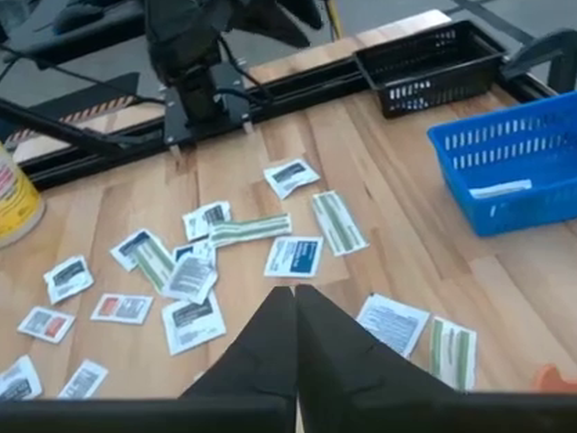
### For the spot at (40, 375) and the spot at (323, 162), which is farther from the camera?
The spot at (323, 162).

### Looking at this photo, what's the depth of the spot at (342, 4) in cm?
322.1 cm.

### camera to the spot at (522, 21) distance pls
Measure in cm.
243.6 cm.

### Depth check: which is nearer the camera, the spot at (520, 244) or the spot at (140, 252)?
The spot at (520, 244).

